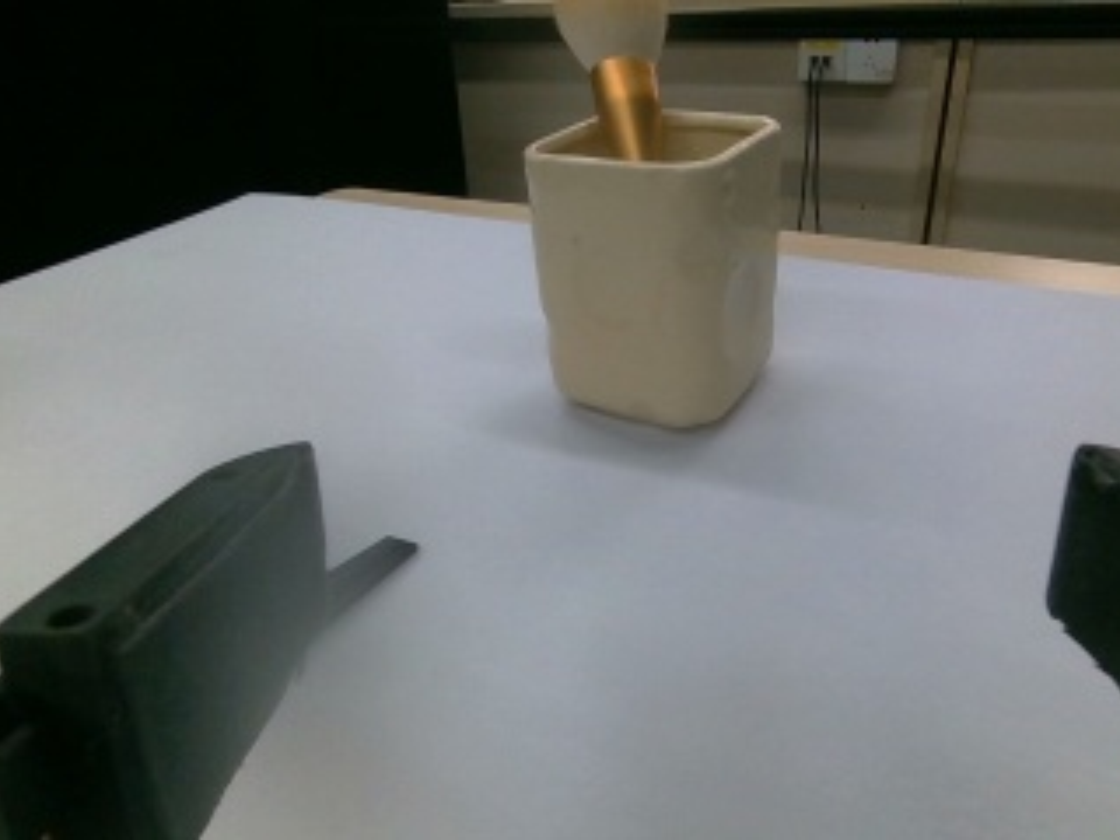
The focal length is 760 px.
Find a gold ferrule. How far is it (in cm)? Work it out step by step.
Pixel: (621, 78)
Edges: (598, 111), (661, 105)
Size in pixels = sqrt((661 - 598)**2 + (111 - 105)**2) = 63 px
Physical size ~ 2.5 cm
Depth = focal length * physical size / size in pixels = 760 * 2.5 / 63 = 30.2 cm
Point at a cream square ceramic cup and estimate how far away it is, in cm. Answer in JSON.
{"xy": [652, 232], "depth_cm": 26.1}
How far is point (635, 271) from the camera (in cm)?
27.3
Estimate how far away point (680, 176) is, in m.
0.249
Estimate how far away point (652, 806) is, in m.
0.179
